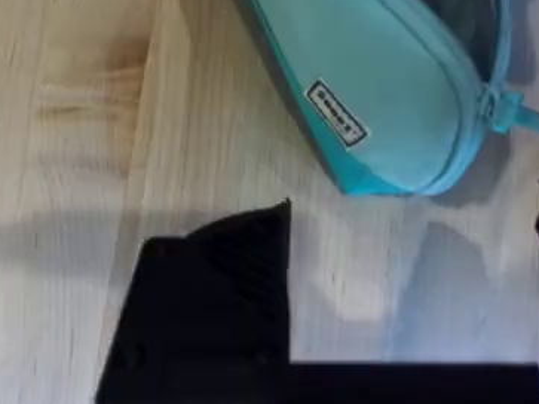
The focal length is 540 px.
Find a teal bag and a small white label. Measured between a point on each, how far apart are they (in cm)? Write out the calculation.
Teal bag: at (389, 43), depth ~ 21.9 cm
Small white label: at (346, 125), depth ~ 25.0 cm
Difference across the image ~ 3.4 cm
Depth difference = 25.0 - 21.9 = 3.1 cm
Straight-line distance = sqrt(difference across the image**2 + depth difference**2) = sqrt(3.4**2 + 3.1**2) = 4.6 cm
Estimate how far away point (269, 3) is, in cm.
24.6
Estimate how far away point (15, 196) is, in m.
0.253
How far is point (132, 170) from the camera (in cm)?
26.5
